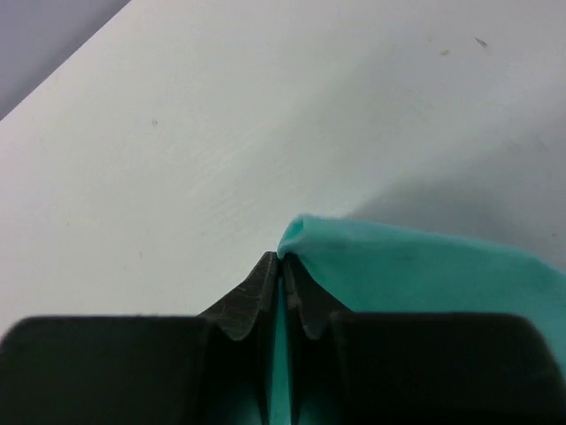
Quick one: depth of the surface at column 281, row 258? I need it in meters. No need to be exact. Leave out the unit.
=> 0.13
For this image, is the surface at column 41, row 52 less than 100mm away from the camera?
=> No
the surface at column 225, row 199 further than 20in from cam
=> No
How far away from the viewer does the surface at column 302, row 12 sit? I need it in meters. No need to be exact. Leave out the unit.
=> 0.20
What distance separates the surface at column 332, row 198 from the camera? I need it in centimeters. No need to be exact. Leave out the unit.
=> 19
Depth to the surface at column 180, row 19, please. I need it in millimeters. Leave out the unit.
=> 229
